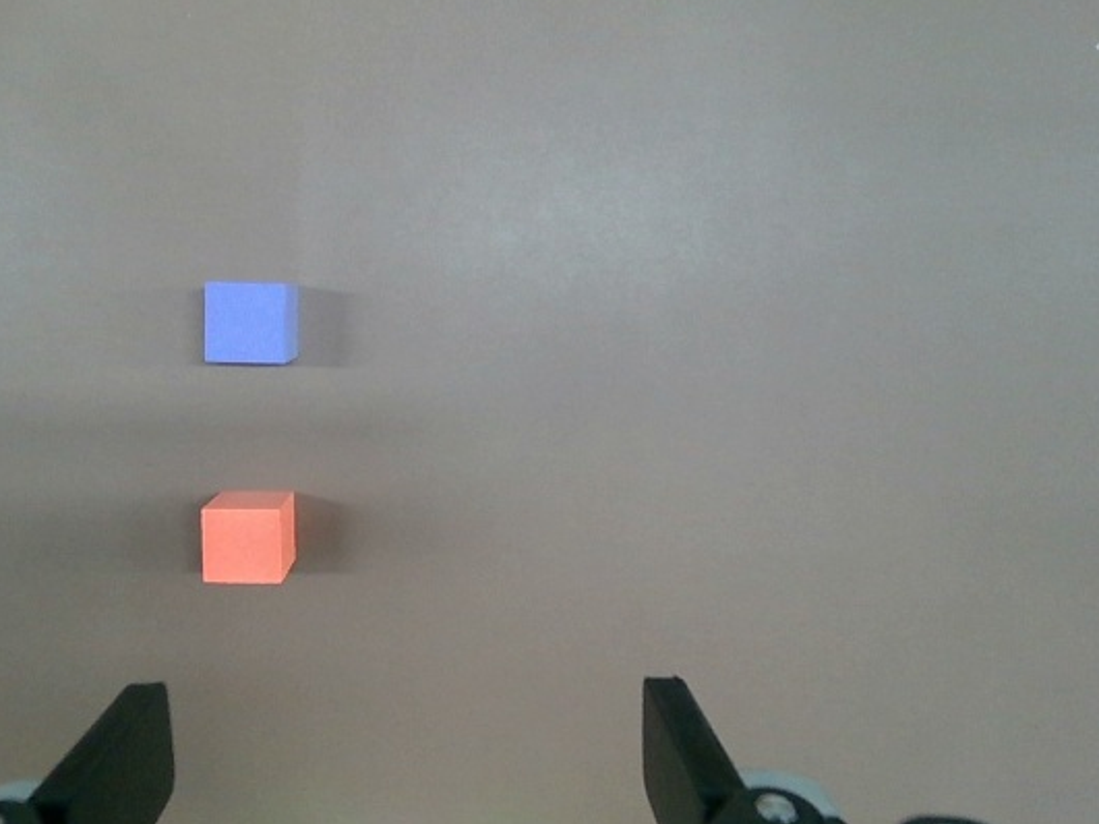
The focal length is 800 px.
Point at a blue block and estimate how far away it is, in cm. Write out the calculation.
Position in the image: (251, 315)
Edges: (205, 322), (296, 322)
Apparent size = 296 − 205 = 91 px
Actual size ≈ 6.7 cm
Depth = focal length × actual size / apparent size = 800 × 6.7 / 91 = 58.9 cm
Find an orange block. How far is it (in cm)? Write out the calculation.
Position in the image: (245, 522)
Edges: (203, 537), (294, 537)
Apparent size = 294 − 203 = 91 px
Actual size ≈ 7.0 cm
Depth = focal length × actual size / apparent size = 800 × 7.0 / 91 = 61.5 cm
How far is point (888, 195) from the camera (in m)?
0.651
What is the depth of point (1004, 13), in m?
0.631
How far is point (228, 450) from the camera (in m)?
0.675
